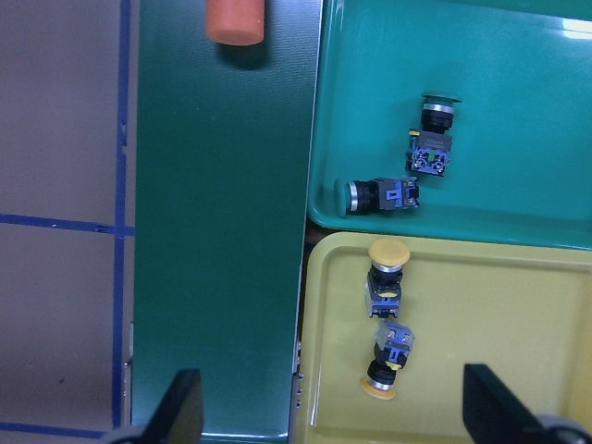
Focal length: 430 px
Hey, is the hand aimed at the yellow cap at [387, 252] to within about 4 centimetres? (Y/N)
N
